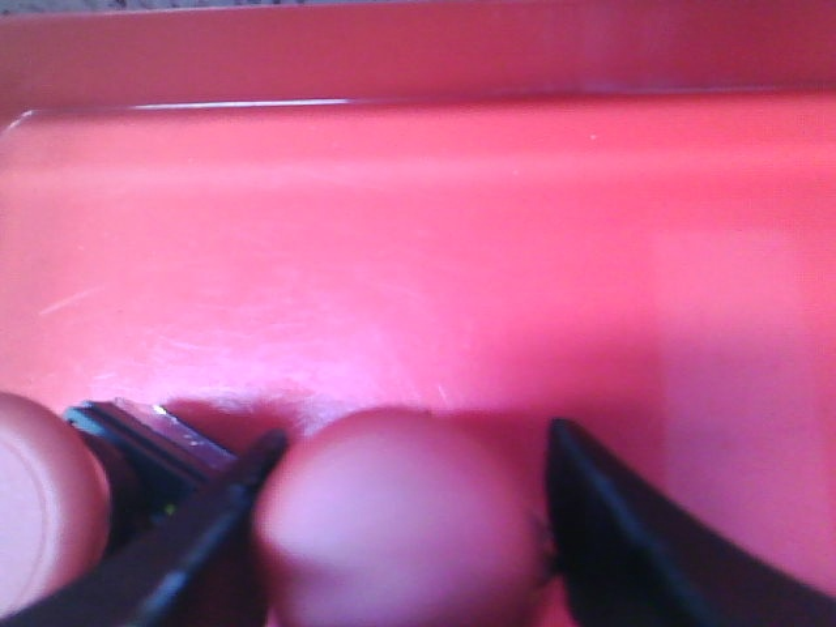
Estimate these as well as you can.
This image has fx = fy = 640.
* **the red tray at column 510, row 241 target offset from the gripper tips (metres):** 0.02 right, 0.03 up, 0.07 forward
